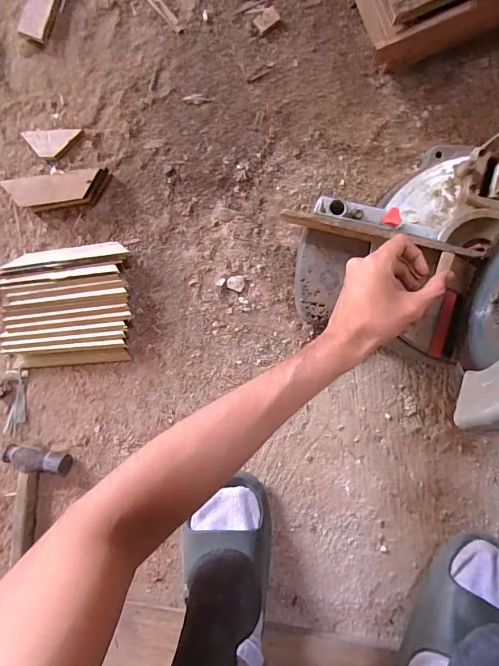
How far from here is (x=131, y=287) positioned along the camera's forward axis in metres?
0.531

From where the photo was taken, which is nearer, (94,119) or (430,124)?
(430,124)

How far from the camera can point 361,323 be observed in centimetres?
38.0

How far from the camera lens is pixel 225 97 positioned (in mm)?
503

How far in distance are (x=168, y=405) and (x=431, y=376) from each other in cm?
33.9

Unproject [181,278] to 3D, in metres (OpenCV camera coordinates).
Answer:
(-0.090, -0.072, 0.523)

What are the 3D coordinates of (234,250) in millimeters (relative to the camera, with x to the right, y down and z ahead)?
(-19, -106, 508)

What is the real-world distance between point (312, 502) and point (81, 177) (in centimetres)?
50.6

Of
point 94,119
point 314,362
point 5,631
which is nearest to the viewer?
point 5,631

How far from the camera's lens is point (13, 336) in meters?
0.538

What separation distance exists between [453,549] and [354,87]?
58.3 centimetres

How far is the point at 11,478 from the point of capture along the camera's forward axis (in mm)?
570

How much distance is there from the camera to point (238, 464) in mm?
324

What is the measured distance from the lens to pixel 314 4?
485mm

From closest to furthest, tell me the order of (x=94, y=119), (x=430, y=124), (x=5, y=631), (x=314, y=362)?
(x=5, y=631), (x=314, y=362), (x=430, y=124), (x=94, y=119)

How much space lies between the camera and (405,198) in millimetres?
440

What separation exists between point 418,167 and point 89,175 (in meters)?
0.403

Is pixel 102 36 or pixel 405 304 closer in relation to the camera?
pixel 405 304

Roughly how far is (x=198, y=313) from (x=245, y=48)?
337 mm

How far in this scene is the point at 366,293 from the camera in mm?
383

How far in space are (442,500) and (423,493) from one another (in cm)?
2.4

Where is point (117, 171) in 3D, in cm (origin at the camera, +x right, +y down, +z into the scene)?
(-17.7, -21.6, 52.7)

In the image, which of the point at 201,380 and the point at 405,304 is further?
the point at 201,380
